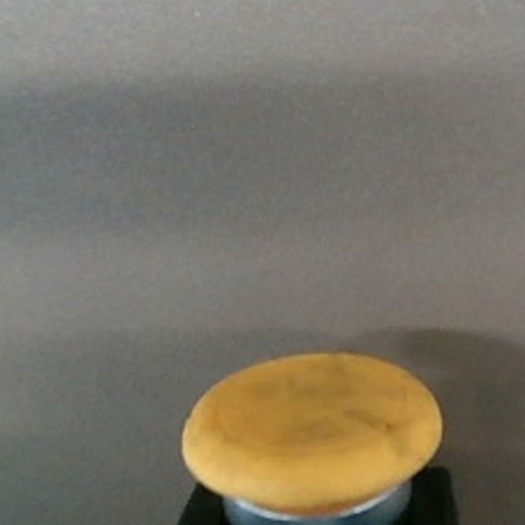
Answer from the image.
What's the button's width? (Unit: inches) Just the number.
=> 1.6
